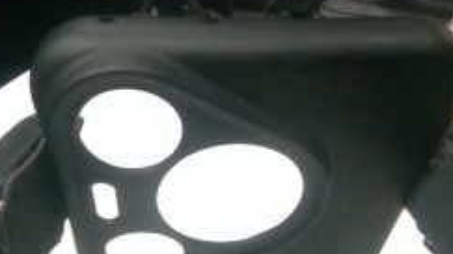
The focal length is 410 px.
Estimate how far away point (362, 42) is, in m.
0.07
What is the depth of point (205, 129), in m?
0.07
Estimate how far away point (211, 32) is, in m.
0.07
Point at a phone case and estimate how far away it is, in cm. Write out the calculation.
Pixel: (248, 183)
Edges: (60, 174), (420, 174)
Span in the image = 420 − 60 = 360 px
Actual span ≈ 7.1 cm
Distance from the camera = focal length × actual span / span in the image = 410 × 7.1 / 360 = 8.1 cm
